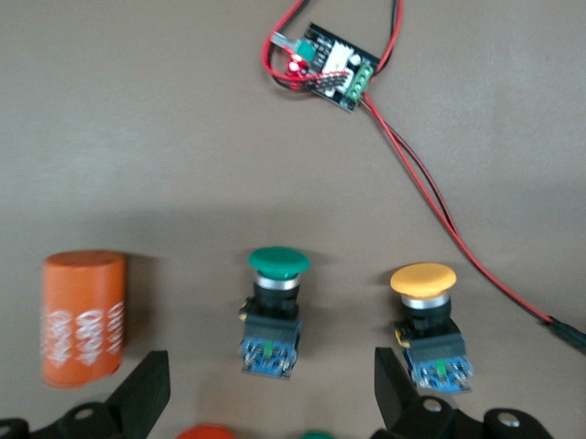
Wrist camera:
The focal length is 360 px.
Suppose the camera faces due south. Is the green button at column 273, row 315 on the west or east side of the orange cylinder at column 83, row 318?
west
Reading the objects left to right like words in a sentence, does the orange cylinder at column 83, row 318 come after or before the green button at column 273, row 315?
before
